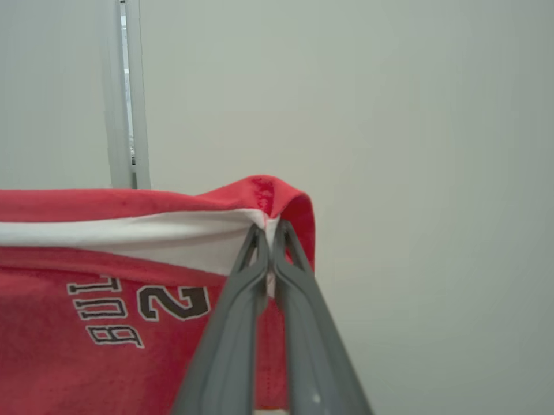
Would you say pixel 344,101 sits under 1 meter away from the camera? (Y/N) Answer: Y.
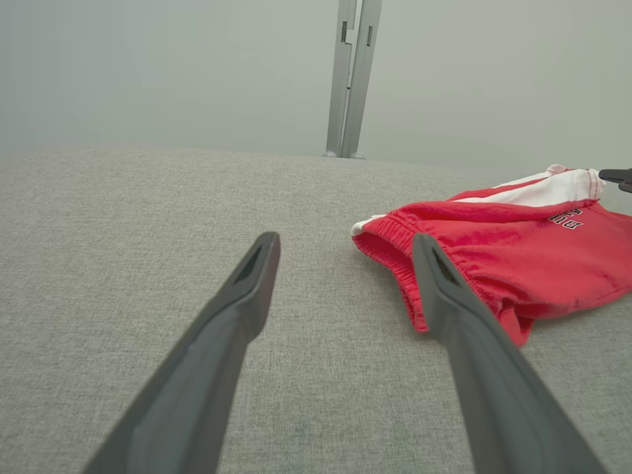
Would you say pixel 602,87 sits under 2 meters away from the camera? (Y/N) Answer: Y.
